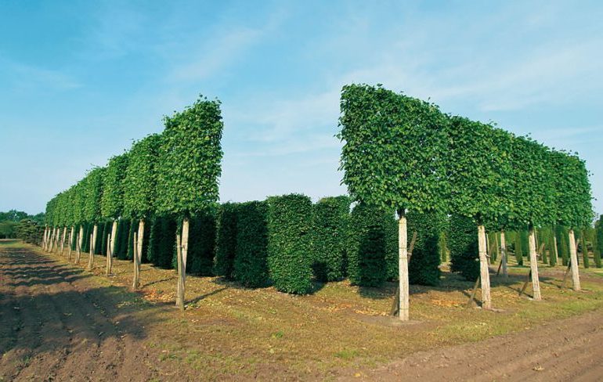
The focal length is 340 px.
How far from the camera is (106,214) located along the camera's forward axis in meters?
18.8

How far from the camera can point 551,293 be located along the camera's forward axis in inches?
596

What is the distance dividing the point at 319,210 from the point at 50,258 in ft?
83.9

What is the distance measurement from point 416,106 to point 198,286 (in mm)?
11107

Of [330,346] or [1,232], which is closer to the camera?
[330,346]

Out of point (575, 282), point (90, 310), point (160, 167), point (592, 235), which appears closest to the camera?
point (90, 310)

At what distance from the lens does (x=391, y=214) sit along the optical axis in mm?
17203

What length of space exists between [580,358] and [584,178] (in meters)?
12.6

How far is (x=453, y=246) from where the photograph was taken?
1912 cm

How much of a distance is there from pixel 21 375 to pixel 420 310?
10065mm

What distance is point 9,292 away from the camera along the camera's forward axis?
41.4ft

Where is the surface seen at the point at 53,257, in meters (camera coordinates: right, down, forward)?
(-22.31, 5.96, 30.75)

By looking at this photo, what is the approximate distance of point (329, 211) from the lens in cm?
1773

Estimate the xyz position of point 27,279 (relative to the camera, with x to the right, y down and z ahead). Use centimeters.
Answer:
(-1323, 426, 1652)

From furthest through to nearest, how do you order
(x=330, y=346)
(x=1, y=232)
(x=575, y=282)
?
1. (x=1, y=232)
2. (x=575, y=282)
3. (x=330, y=346)

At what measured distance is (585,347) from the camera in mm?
7445

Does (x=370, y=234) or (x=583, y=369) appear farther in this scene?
(x=370, y=234)

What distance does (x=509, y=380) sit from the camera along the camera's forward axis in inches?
221

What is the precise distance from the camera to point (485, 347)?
721 cm

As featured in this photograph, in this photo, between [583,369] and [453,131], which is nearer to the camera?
[583,369]

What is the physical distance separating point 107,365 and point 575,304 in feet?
49.0

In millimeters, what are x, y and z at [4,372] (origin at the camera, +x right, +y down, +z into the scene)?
(-4717, 2890, 5422)

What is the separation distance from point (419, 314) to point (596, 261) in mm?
28156
